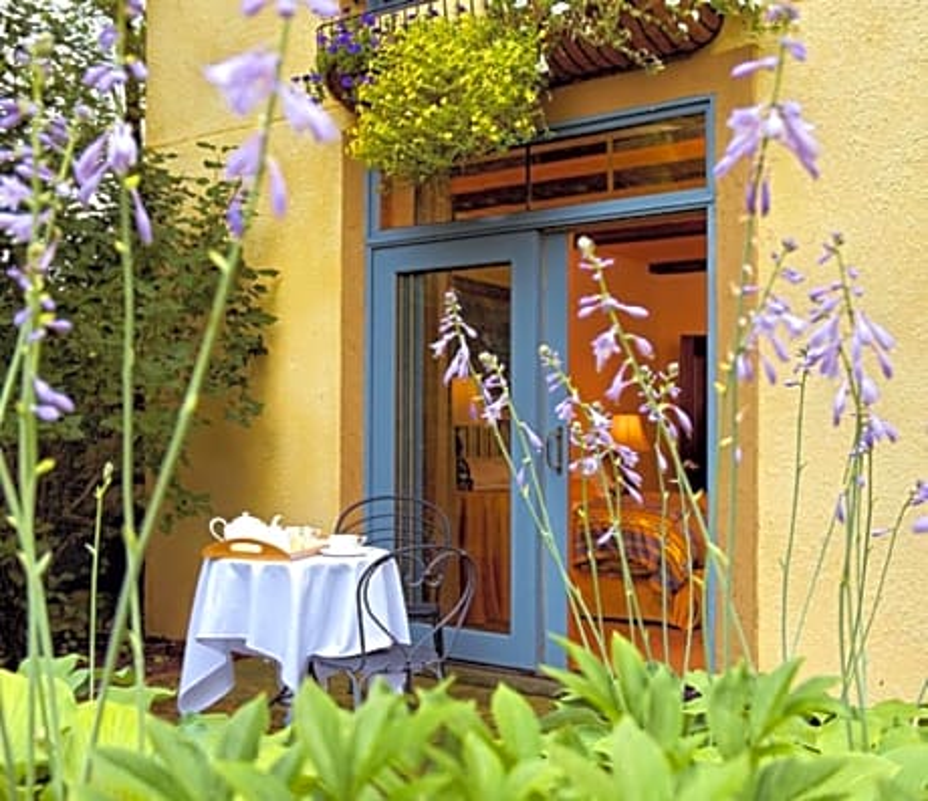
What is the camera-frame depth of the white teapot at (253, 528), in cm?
387.3
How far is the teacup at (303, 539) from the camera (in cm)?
402.0
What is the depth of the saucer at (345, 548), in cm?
394.2
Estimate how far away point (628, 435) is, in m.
7.875
